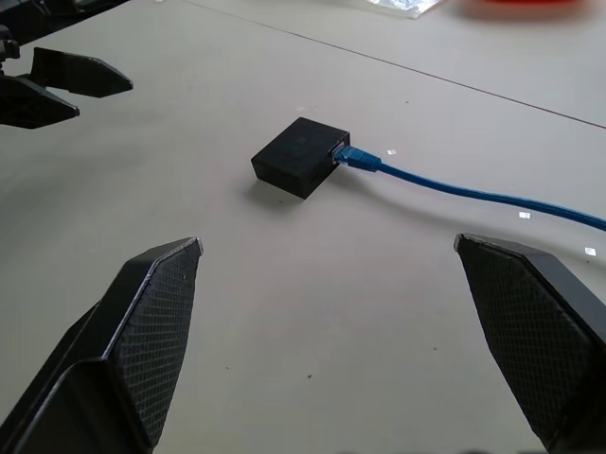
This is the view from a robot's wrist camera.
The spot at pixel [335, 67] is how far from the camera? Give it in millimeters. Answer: About 359 millimetres.
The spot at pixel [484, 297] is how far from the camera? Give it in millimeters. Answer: About 88 millimetres.
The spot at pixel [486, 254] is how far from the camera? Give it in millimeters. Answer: About 86 millimetres.
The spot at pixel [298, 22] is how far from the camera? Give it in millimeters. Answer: About 446 millimetres.
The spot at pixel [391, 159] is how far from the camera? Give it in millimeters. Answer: About 255 millimetres.
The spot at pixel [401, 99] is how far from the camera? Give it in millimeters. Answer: About 302 millimetres.
